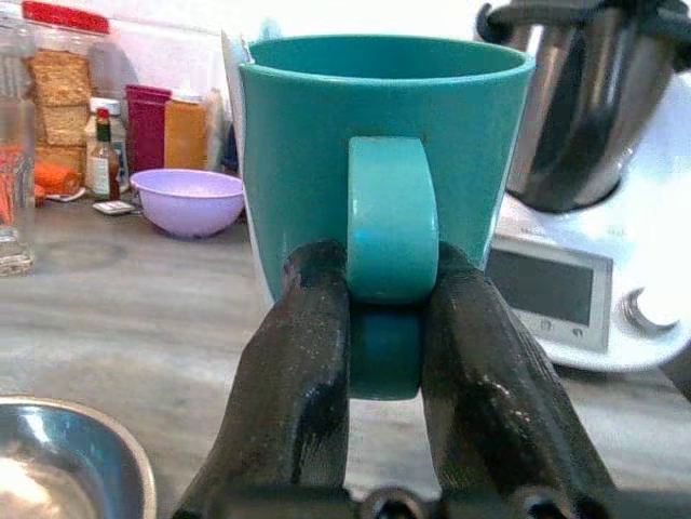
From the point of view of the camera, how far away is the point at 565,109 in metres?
0.36

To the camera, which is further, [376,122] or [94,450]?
[94,450]

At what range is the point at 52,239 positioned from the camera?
1.561 feet

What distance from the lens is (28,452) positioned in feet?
0.65

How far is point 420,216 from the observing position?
2.90 inches

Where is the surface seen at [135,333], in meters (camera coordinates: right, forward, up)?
(-0.160, 0.334, -0.061)

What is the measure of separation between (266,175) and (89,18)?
0.68m

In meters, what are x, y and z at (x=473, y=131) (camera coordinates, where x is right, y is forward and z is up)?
(0.027, 0.092, 0.025)

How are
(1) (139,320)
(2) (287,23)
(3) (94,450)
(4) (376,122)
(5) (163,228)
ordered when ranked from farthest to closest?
(2) (287,23) > (5) (163,228) > (1) (139,320) > (3) (94,450) > (4) (376,122)

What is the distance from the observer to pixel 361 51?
0.16 meters

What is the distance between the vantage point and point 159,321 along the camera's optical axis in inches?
13.97

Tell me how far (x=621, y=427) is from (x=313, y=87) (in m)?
0.34

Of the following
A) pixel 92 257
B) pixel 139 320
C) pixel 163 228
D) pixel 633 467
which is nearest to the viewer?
pixel 633 467

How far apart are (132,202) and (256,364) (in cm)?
62.6

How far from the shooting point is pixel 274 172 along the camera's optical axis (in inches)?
4.04

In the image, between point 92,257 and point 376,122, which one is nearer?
point 376,122

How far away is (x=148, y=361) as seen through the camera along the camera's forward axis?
0.995 feet

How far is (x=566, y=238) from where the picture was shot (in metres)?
0.39

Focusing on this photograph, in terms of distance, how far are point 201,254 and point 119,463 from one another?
1.068ft

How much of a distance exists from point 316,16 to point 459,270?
0.65 m

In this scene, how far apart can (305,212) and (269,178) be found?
13 millimetres

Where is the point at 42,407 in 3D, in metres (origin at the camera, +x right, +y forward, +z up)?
(-0.143, 0.208, -0.073)

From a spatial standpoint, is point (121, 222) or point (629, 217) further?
point (121, 222)
